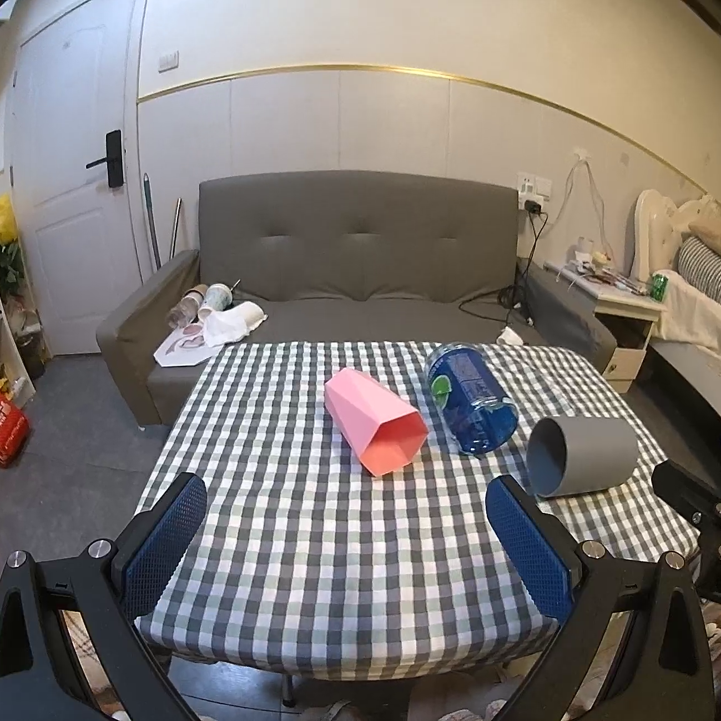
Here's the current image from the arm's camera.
A speaker who always confuses left and right asks for 'the left one' of the grey cup at (x=583, y=454) and the pink faceted cup at (x=375, y=423) in this picture. Which do they actually want, the pink faceted cup at (x=375, y=423) or the grey cup at (x=583, y=454)?
a) the grey cup b) the pink faceted cup
-> a
If the arm adds an item to the right end of the row formed by the pink faceted cup at (x=375, y=423) and the grey cup at (x=583, y=454), which one does it go next to, the pink faceted cup at (x=375, y=423) or the grey cup at (x=583, y=454)?
a) the pink faceted cup b) the grey cup
-> b
